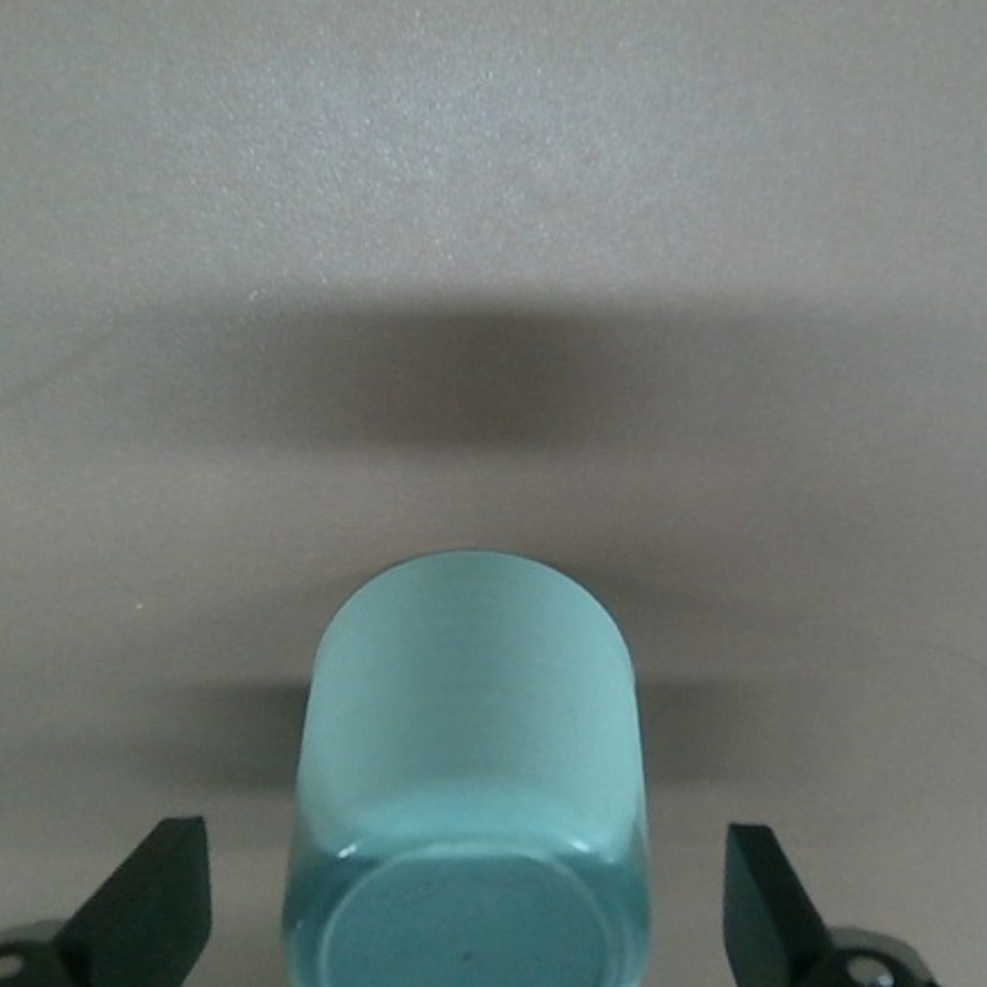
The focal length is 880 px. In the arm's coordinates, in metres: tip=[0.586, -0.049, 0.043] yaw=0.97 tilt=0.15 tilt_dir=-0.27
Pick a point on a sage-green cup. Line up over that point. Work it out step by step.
Sage-green cup: pixel (466, 815)
Spot straight below the gripper: (476, 844)
Gap right in the image ≈ 0.000 m
Gap up in the image ≈ 0.027 m
Image right, in the arm's axes = (cos(yaw), sin(yaw)) = (cos(0.97), sin(0.97)) = (0.565, 0.825)
Image up, in the arm's axes = (-sin(yaw), cos(yaw)) = (-0.825, 0.565)
Move = gap right * image right + gap up * image up = 0.000 * (0.565, 0.825) + 0.027 * (-0.825, 0.565) = (-0.022, 0.015) m
Goal = tip + move = (0.586, -0.049) + (-0.022, 0.015) = (0.564, -0.034) m
Length of the move = sqrt((-0.022)^2 + 0.015^2) = 0.027 m
Lined up to begin with (within 0.02 m)? 0.027 >= 0.02, so no
